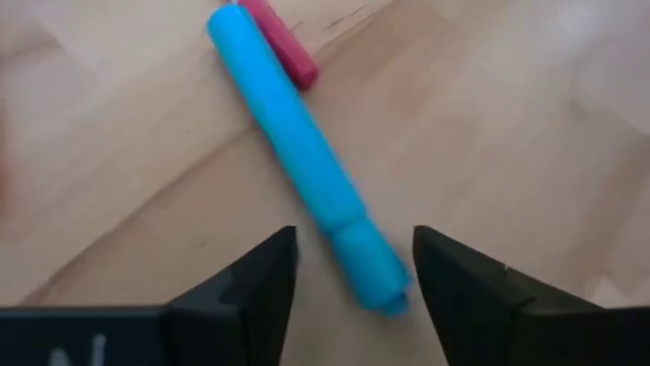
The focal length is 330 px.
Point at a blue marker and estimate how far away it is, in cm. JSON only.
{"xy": [378, 276], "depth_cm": 9.7}
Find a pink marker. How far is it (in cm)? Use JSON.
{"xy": [299, 65], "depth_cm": 12.6}
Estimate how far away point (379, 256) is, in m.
0.099
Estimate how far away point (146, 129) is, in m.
0.117
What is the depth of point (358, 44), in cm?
14.6
